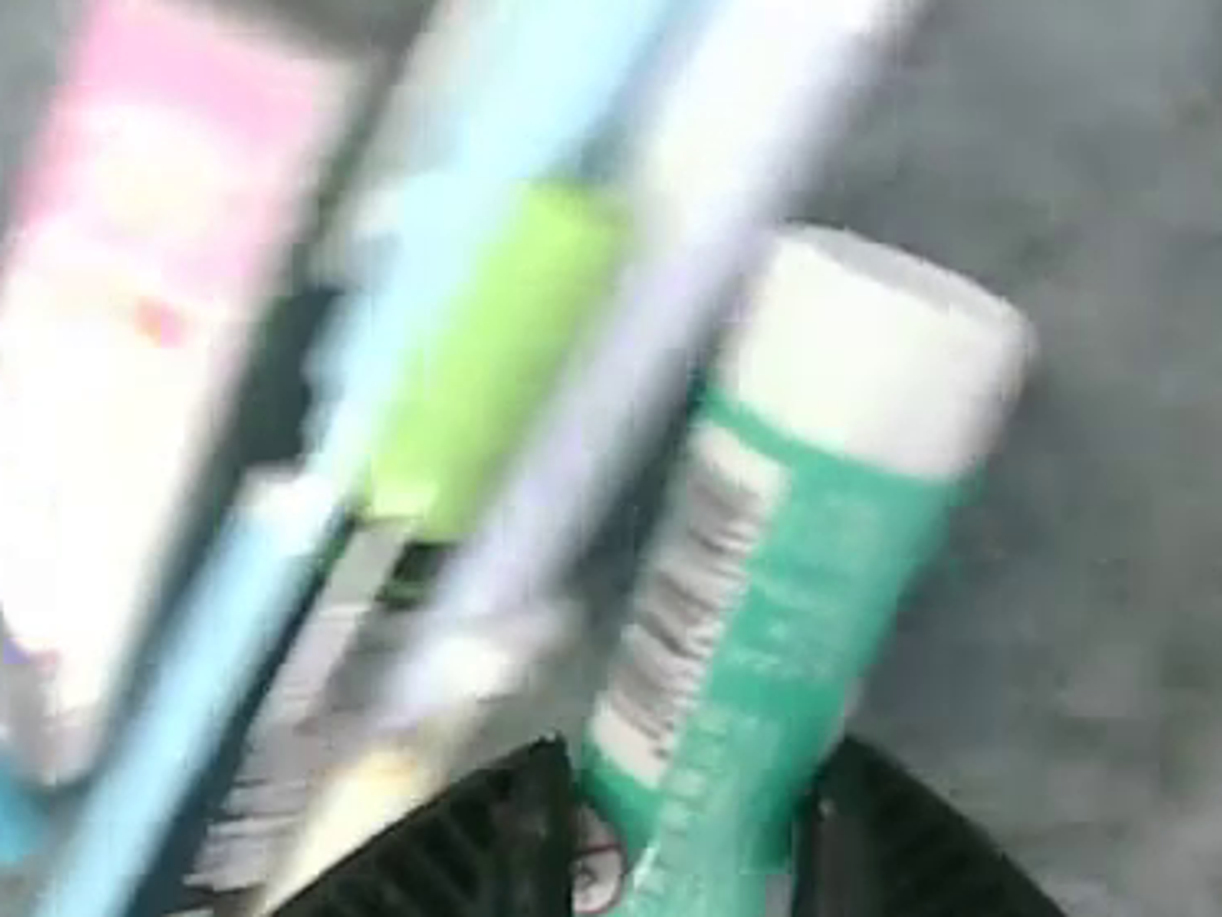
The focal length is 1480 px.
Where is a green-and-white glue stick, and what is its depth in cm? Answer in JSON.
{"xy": [786, 527], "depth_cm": 10.7}
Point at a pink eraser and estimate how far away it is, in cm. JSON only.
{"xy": [96, 330], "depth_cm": 10.1}
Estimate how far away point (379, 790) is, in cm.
12.0
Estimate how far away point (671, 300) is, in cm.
10.6
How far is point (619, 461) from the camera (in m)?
0.114
